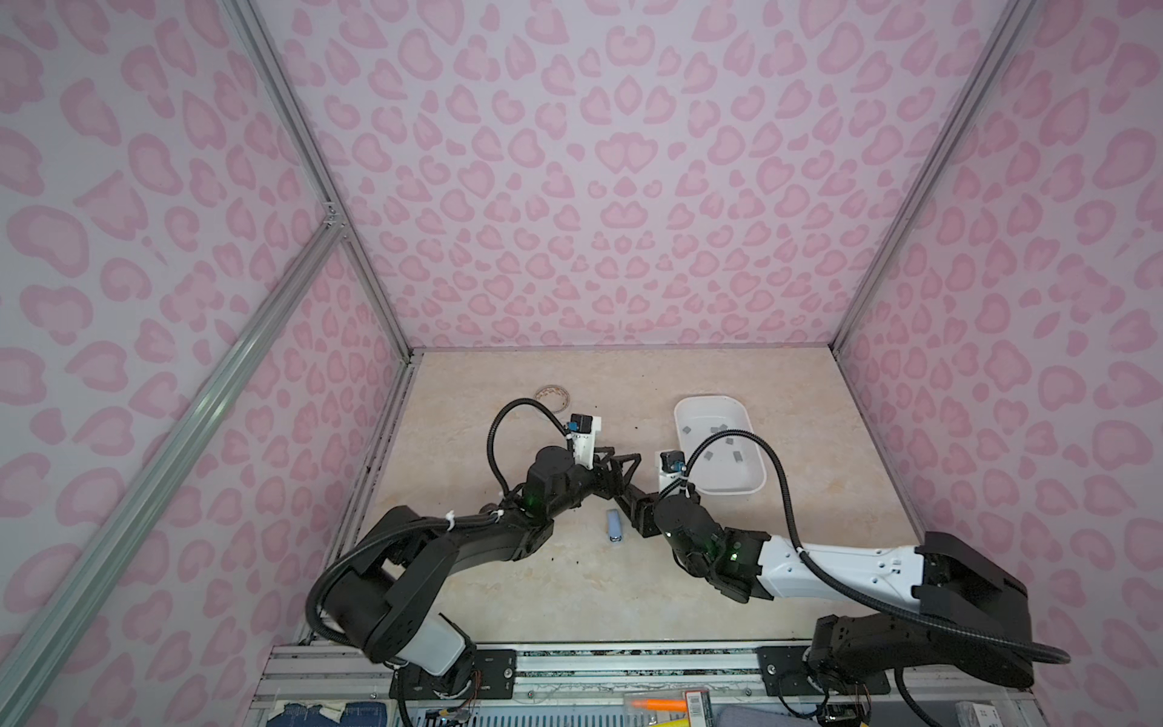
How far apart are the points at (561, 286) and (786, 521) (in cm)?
75.8
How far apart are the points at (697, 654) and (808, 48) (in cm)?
104.4
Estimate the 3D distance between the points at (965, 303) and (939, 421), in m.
0.241
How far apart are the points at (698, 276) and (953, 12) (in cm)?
59.6
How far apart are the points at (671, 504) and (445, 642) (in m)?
0.355
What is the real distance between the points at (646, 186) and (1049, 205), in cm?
65.6
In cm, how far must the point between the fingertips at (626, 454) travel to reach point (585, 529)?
18.8
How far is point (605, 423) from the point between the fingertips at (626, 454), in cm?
23.1
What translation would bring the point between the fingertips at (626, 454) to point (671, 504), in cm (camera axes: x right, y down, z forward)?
4.8, 3.7, -22.5
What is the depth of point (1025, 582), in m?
0.744
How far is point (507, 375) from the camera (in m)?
1.189
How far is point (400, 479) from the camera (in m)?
0.997
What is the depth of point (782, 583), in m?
0.555
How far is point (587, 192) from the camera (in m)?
0.949
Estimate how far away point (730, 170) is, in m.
0.916
